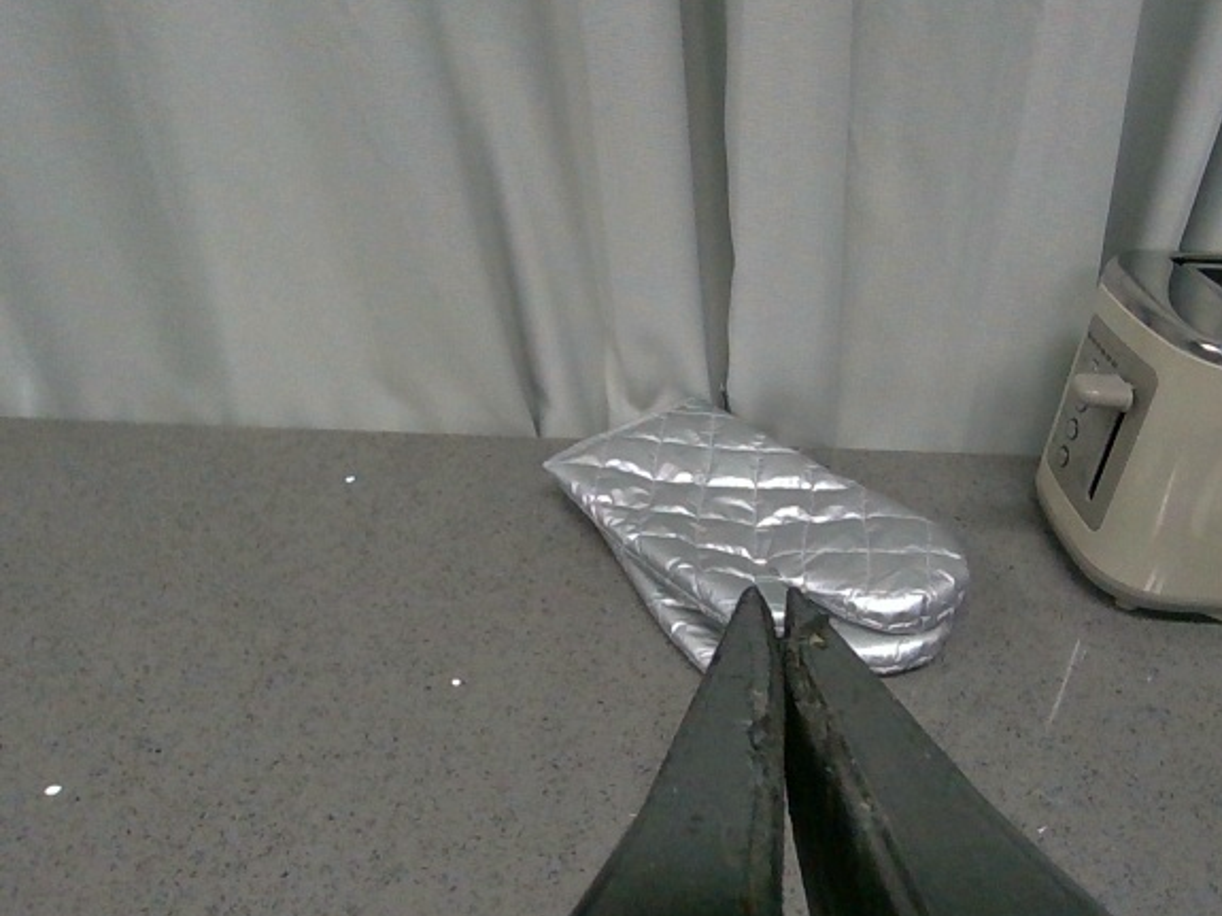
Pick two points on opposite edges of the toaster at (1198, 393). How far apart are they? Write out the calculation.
Real size: about 22.3 cm
Opposite edges: (1198, 256), (1198, 611)
Size in the image = 611 - 256 = 355 px
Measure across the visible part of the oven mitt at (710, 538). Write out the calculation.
Real size: about 27.9 cm
Opposite edges: (556, 457), (932, 656)
Size in the image = sqrt((932 - 556)^2 + (656 - 457)^2) = 425 px
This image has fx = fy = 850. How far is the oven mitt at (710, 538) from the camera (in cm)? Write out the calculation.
Distance = focal length * real size / size in the image = 850 * 27.9 / 425 = 55.8 cm
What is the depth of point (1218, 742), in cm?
44.6
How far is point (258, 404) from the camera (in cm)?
68.9
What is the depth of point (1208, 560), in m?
0.486
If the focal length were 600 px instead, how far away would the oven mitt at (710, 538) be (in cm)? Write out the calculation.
Distance = focal length * real size / size in the image = 600 * 27.9 / 425 = 39.4 cm
